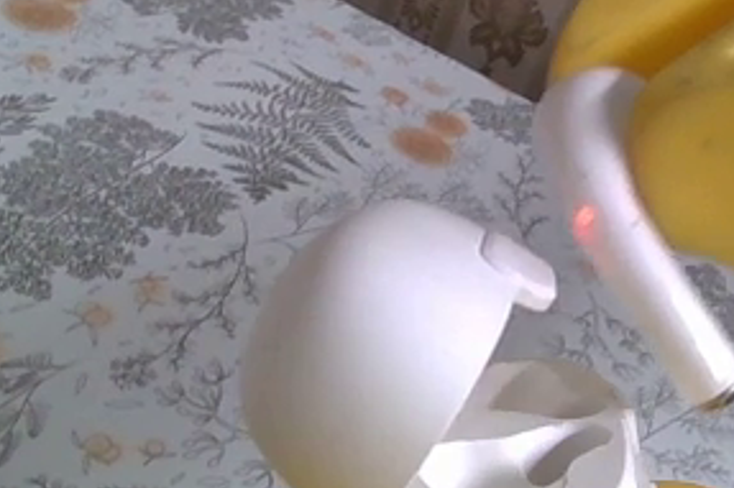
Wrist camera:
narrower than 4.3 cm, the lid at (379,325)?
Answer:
yes
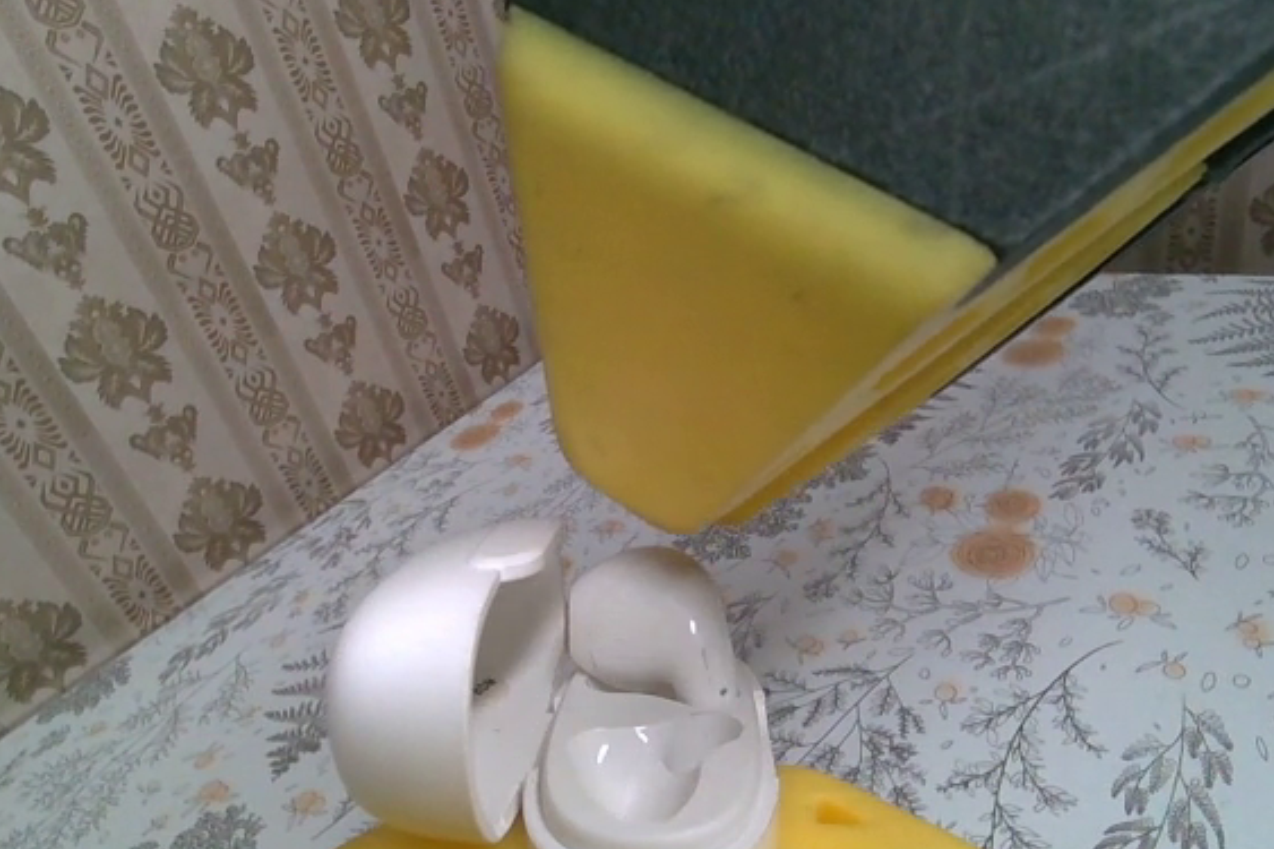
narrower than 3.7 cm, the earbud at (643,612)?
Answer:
yes
